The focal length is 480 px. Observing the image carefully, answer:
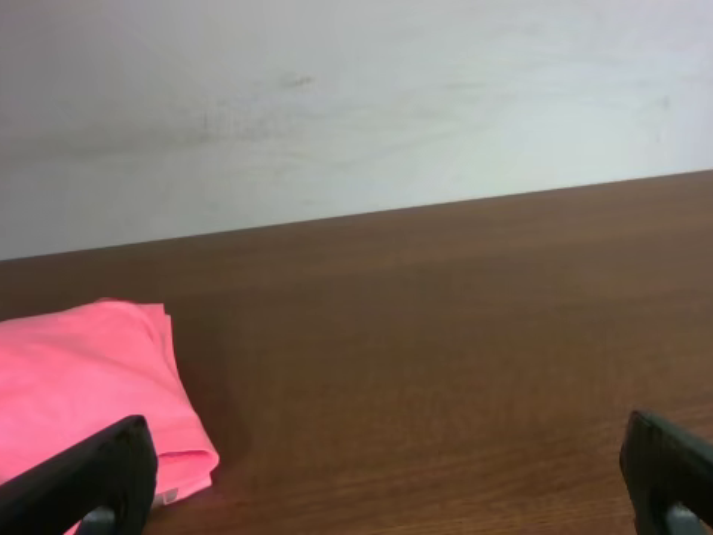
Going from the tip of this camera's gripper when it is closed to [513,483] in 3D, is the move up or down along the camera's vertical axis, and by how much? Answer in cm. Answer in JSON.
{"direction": "down", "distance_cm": 8.9}

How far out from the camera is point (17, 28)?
0.526 metres

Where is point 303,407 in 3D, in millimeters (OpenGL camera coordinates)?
(-37, -99, -343)

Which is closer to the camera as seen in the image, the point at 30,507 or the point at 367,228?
the point at 30,507

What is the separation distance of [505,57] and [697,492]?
1.859ft

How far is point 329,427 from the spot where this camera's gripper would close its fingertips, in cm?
24.1

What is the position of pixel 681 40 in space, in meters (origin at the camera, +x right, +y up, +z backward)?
(0.387, 0.271, -0.543)

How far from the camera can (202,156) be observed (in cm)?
59.1

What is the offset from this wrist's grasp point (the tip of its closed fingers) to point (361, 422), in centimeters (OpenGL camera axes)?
(-0.2, -7.0, -22.8)

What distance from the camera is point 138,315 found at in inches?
14.61

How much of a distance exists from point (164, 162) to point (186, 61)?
0.121 meters

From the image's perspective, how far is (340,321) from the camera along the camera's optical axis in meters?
0.428

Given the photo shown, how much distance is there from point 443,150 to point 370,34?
0.158 metres

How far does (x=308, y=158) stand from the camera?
0.595 m

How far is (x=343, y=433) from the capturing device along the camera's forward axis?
31.8cm

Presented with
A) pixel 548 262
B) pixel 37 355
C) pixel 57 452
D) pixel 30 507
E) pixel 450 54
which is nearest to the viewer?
pixel 30 507

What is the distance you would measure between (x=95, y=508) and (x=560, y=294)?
404 millimetres

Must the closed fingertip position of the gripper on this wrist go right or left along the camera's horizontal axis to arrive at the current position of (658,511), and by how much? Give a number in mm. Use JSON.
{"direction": "right", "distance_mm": 47}

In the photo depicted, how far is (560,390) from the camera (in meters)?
0.322

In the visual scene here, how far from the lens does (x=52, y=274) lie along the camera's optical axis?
23.11 inches

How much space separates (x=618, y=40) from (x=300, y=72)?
0.373m

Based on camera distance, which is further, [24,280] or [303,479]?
[24,280]

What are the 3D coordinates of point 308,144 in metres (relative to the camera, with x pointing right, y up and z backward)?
(-0.057, 0.148, -0.588)

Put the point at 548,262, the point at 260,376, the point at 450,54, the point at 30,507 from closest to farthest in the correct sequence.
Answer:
1. the point at 30,507
2. the point at 260,376
3. the point at 548,262
4. the point at 450,54

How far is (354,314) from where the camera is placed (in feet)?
1.425

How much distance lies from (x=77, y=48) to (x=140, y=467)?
0.578m
